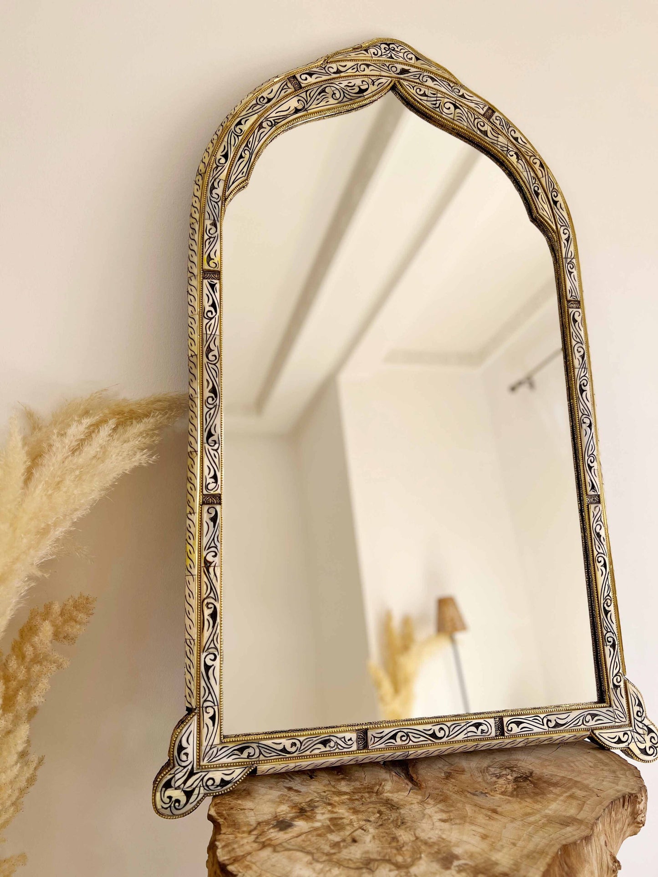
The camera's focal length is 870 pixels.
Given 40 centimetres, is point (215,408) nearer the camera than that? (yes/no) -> no
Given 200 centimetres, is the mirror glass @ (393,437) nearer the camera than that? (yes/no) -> yes
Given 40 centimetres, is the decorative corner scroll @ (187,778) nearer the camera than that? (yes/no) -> no
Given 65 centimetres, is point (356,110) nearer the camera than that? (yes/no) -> no
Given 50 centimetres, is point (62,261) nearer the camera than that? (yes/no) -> no
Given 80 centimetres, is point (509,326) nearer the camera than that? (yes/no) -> no
